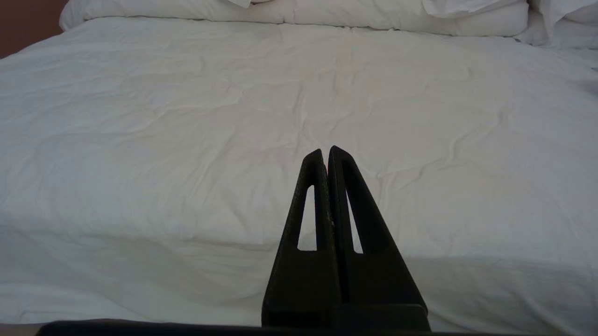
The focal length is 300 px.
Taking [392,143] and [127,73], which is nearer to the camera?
[392,143]

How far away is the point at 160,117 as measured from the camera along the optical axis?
609mm

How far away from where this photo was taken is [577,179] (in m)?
0.532

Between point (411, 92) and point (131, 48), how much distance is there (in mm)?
791

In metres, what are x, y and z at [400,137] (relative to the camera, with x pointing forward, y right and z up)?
(0.602, 0.203, 0.067)

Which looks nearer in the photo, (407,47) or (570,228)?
(570,228)

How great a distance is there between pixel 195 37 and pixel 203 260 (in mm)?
781

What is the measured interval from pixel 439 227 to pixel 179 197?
1.301ft

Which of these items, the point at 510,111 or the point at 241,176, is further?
the point at 510,111

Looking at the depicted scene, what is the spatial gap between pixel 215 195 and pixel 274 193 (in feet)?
0.299

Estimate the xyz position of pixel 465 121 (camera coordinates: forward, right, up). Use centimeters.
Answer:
(66.6, 37.1, 11.2)

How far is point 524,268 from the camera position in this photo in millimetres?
430

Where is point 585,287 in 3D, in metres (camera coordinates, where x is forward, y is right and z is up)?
(0.430, 0.417, -0.169)

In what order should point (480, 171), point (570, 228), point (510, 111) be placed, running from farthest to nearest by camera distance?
point (510, 111) > point (480, 171) > point (570, 228)

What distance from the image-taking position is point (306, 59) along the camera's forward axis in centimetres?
88.3

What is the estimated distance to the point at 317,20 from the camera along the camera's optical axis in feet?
3.675

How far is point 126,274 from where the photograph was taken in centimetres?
49.8

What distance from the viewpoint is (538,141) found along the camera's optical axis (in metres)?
0.618

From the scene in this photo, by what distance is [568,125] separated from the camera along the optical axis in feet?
2.203

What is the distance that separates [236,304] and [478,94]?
0.756 m

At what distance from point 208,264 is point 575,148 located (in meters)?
0.746

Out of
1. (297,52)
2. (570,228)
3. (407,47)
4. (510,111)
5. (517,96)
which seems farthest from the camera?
(407,47)

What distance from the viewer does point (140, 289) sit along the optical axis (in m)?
0.517
